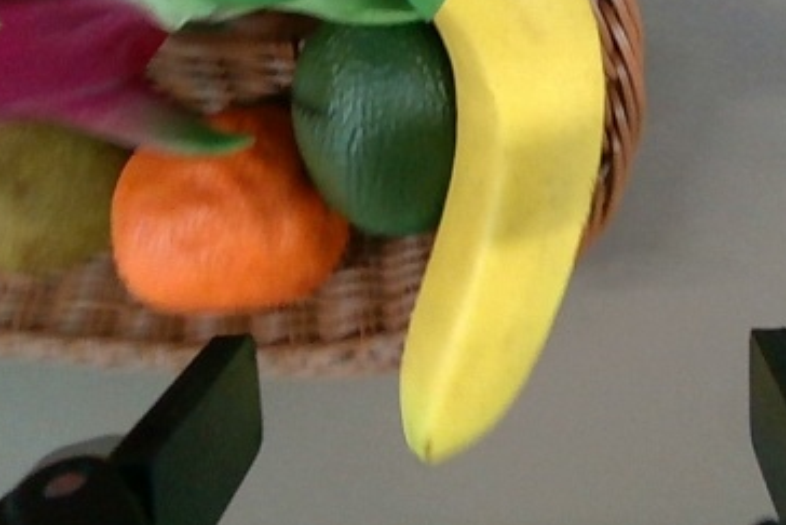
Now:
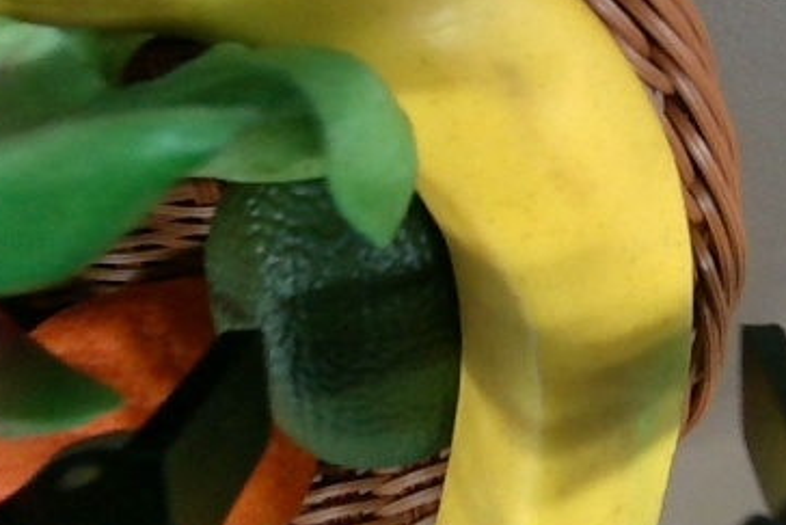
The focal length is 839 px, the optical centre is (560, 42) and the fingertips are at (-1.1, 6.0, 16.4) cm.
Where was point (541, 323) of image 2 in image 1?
[507, 114]
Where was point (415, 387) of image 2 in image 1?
[420, 177]
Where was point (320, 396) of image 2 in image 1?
[362, 170]
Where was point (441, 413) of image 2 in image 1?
[436, 194]
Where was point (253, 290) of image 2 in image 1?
[328, 95]
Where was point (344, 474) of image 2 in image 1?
[363, 254]
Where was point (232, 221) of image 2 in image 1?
[316, 51]
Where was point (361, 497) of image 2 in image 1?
[371, 279]
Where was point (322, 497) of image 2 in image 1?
[346, 275]
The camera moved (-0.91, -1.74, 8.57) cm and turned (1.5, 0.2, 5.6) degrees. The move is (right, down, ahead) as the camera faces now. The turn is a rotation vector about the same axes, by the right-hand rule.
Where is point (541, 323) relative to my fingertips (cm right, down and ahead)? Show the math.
Match in image 1: (507, 114)
Lens distortion: small
Without the rotation = (507, 114) rotated by (-1.5, -0.2, -5.6) degrees = (512, 141)
Shift in y = 141 - 323 = -182 px
Pixels from centre = 141 - 42 = 99 px
Depth = (focal length × move down - pixels from centre × move ahead) / shift = (839 × (-1.74) - 99 × 8.57) / (-182) = (-1459.86 - 848.43) / (-182) = -2308.29 / (-182) = 12.7 cm
Right of the camera = (x - centre x) × depth / focal length = (541 - 560) × 12.7 / 839 = -0.3 cm
Down from the camera = (y - centre y) × depth / focal length = (323 - 42) × 12.7 / 839 = 4.3 cm
From the fingertips = (right, down, depth) - fingertips = (-0.3, 4.3, 12.7) - (-1.1, 6.0, 16.4) = (0.8, -1.7, -3.7) cm
Between the fingers? no
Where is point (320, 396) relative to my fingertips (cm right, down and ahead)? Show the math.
Match in image 1: (362, 170)
Lens distortion: small
Without the rotation = (362, 170) rotated by (-1.5, -0.2, -5.6) degrees = (373, 212)
Shift in y = 212 - 396 = -184 px
Pixels from centre = 212 - 42 = 170 px
Depth = (focal length × move down - pixels from centre × move ahead) / shift = (839 × (-1.74) - 170 × 8.57) / (-184) = (-1459.86 - 1456.9) / (-184) = -2916.76 / (-184) = 15.9 cm
Right of the camera = (x - centre x) × depth / focal length = (320 - 560) × 15.9 / 839 = -4.5 cm
Down from the camera = (y - centre y) × depth / focal length = (396 - 42) × 15.9 / 839 = 6.7 cm
From the fingertips = (right, down, depth) - fingertips = (-4.5, 6.7, 15.9) - (-1.1, 6.0, 16.4) = (-3.4, 0.7, -0.5) cm
Between the fingers? maybe
